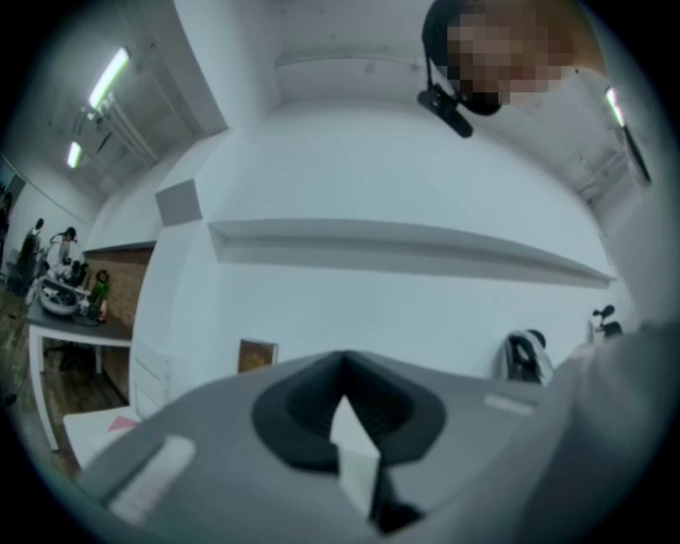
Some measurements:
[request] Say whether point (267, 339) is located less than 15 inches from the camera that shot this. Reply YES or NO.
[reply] NO
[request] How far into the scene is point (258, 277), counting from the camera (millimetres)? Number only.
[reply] 699
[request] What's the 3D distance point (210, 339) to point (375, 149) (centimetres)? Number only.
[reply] 130.7
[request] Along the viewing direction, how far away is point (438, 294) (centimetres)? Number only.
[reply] 63.8
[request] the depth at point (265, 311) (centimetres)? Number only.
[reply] 64.7
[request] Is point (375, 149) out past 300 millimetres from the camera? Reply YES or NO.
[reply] YES
